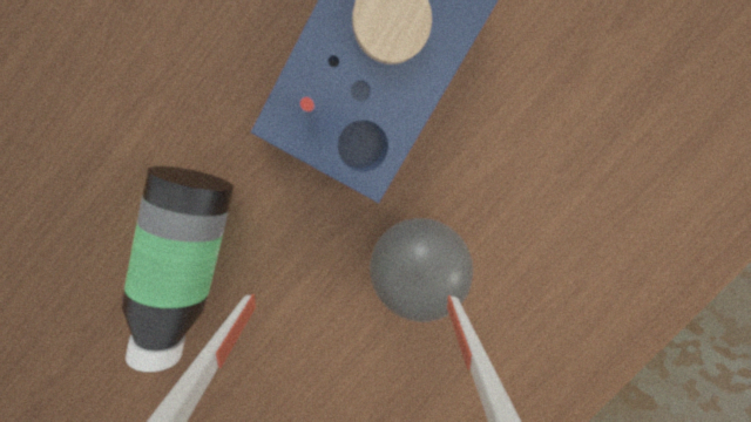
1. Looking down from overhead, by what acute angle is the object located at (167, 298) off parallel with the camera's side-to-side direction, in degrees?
72
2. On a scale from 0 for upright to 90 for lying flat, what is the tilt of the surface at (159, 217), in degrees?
75
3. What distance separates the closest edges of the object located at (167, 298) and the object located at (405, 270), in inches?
4
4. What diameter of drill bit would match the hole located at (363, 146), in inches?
1
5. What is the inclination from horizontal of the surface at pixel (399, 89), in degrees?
0
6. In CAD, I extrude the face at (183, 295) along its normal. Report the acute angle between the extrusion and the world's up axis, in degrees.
38
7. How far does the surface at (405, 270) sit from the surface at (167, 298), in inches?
5
